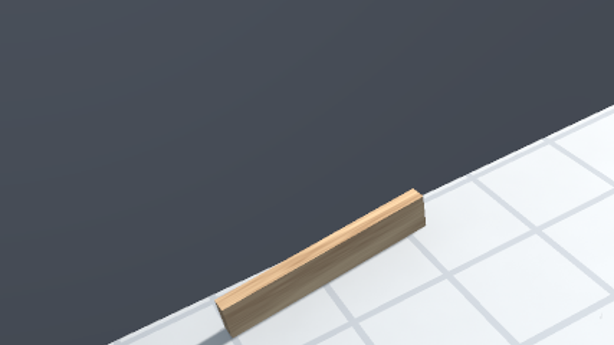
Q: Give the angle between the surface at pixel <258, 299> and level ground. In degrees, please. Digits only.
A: 89
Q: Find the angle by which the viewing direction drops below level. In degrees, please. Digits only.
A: 37
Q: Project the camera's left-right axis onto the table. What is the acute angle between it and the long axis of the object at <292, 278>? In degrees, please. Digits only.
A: 32
